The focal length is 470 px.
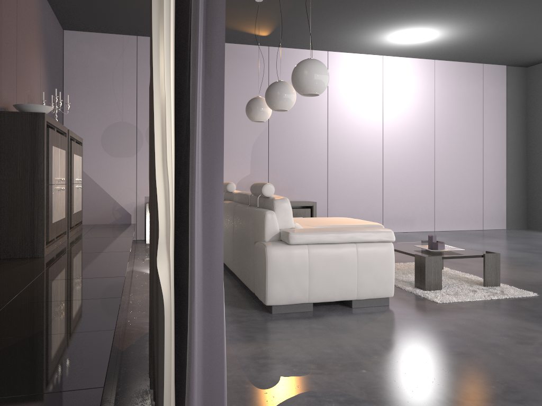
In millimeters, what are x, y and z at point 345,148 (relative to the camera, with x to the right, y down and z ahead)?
(1227, -522, 7738)

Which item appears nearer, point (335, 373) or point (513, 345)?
point (335, 373)

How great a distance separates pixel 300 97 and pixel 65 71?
350 cm

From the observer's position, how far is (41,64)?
5.21 m

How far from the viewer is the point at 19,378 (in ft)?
4.41

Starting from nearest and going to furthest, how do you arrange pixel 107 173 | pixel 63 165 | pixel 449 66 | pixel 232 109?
pixel 63 165 < pixel 107 173 < pixel 232 109 < pixel 449 66

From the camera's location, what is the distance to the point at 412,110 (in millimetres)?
8067

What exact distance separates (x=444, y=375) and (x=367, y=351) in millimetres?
408

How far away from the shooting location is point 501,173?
28.0 ft

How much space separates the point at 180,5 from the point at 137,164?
17.3ft

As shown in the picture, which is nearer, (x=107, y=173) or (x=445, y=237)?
(x=107, y=173)

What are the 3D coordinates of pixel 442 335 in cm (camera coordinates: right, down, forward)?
(97, 88, 264)

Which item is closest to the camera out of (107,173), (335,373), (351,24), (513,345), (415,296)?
(335,373)

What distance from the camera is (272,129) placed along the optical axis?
7.41 m

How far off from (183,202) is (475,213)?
7761 millimetres

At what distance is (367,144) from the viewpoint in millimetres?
7844

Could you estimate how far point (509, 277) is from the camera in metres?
4.26

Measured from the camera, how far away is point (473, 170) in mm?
8387

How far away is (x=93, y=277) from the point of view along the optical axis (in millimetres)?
2755

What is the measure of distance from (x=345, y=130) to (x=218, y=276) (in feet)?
21.6

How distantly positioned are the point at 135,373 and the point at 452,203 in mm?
7255

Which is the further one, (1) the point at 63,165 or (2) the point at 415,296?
(1) the point at 63,165

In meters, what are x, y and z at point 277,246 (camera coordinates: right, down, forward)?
(0.04, 0.44, 3.06)
